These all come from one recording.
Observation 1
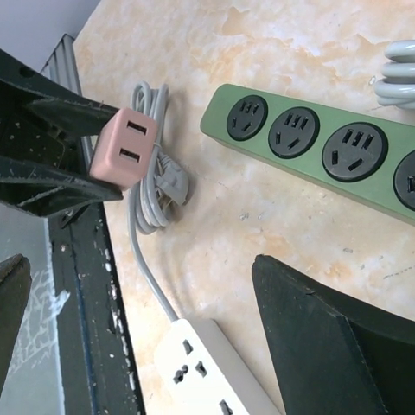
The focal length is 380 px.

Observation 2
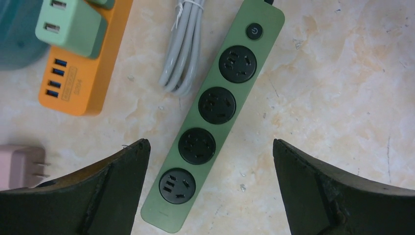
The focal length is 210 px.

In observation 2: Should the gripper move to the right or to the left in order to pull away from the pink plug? right
